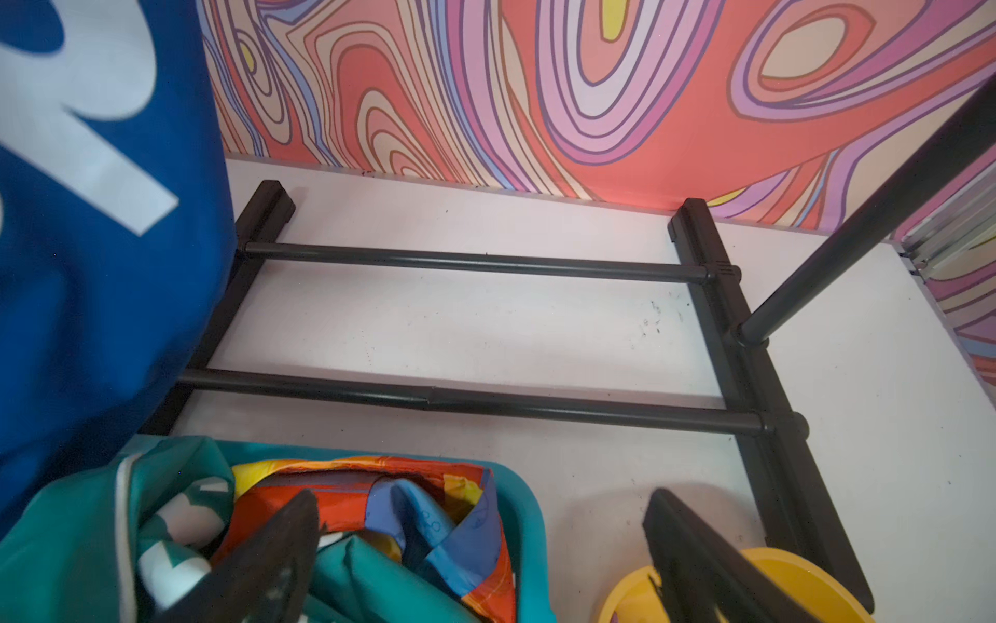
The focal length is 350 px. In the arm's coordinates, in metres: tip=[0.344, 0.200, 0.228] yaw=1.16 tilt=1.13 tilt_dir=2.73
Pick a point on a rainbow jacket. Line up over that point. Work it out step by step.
Rainbow jacket: pixel (441, 518)
Where the gripper would land: (483, 551)
Gap right in the image ≈ -0.022 m
Gap up in the image ≈ 0.015 m
Image right, in the arm's axes = (cos(yaw), sin(yaw)) = (cos(1.16), sin(1.16)) = (0.399, 0.917)
Image up, in the arm's axes = (-sin(yaw), cos(yaw)) = (-0.917, 0.399)
Move = gap right × image right + gap up × image up = -0.022 × (0.399, 0.917) + 0.015 × (-0.917, 0.399) = (-0.023, -0.014) m
New position = tip + move = (0.344, 0.200) + (-0.023, -0.014) = (0.321, 0.186) m
Distance to move = √((-0.023)² + (-0.014)²) = 0.027 m
Lined up already (within 0.02 m)? 0.027 ≥ 0.02, so no
